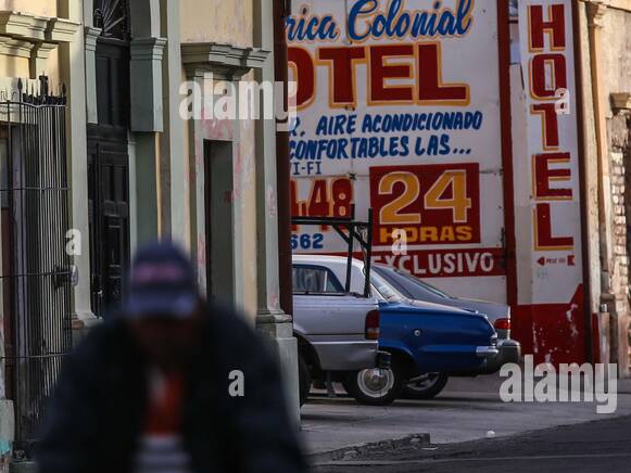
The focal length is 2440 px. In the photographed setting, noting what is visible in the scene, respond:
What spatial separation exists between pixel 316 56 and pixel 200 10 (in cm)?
1028

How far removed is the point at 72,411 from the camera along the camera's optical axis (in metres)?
6.75

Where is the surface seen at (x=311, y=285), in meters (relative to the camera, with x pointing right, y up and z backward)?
(-0.05, -0.57, -28.16)

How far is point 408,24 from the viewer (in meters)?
34.2

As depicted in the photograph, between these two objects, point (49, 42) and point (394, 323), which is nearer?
point (49, 42)

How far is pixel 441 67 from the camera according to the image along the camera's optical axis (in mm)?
34075

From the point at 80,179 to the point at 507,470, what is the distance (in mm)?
4831

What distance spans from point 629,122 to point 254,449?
29.9 metres

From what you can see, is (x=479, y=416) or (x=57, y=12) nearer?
(x=57, y=12)

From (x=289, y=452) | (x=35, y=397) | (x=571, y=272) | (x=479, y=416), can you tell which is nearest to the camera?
(x=289, y=452)

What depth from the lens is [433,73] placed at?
34.1 meters

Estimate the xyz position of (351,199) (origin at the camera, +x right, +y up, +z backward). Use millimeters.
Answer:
(501, 525, -34254)

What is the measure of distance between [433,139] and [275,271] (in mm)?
8634

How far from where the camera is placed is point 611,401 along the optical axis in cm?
3000

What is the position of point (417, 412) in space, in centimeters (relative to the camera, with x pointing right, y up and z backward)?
(116, -200, -2789)

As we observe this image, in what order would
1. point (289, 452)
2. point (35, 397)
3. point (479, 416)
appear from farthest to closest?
point (479, 416) > point (35, 397) > point (289, 452)

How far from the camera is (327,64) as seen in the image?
113 ft

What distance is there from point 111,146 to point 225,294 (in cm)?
270

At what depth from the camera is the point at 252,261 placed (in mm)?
25563

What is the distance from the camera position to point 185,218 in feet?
78.3

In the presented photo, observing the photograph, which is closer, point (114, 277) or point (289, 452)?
point (289, 452)

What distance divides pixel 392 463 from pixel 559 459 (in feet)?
4.86

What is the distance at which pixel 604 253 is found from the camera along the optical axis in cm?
3417
